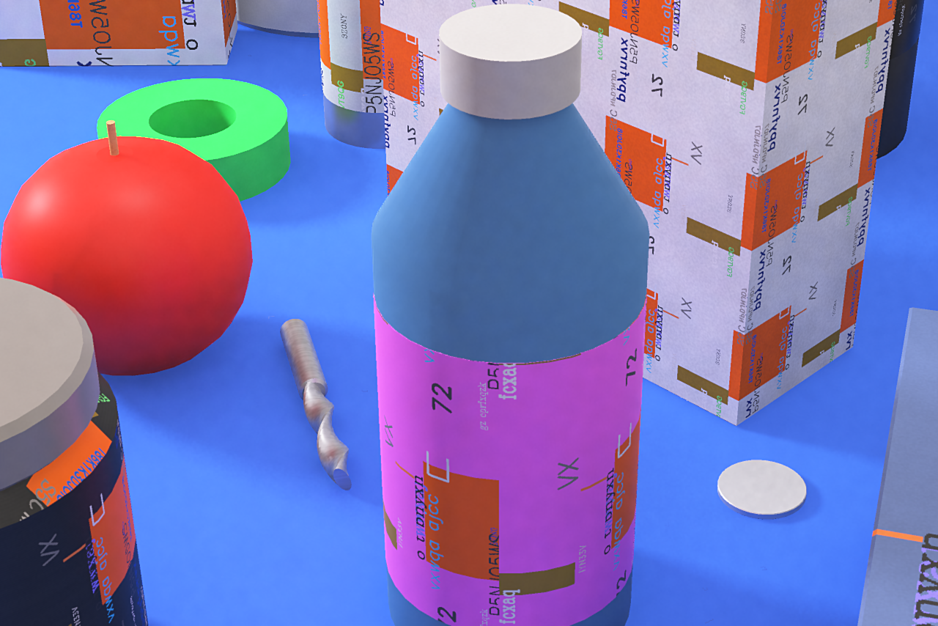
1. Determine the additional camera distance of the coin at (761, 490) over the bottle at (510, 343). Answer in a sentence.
My estimate is 11.1 cm.
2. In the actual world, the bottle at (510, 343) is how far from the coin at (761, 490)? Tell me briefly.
Roughly 13.9 cm in a straight line.
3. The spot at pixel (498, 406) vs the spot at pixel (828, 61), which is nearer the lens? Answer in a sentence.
The spot at pixel (498, 406) is closer.
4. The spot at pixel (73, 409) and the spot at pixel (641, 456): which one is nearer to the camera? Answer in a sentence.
The spot at pixel (73, 409) is closest.
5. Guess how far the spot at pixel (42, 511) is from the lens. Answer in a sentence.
The camera is 36.5 cm from the spot at pixel (42, 511).
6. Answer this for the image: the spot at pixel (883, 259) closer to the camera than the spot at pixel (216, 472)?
no
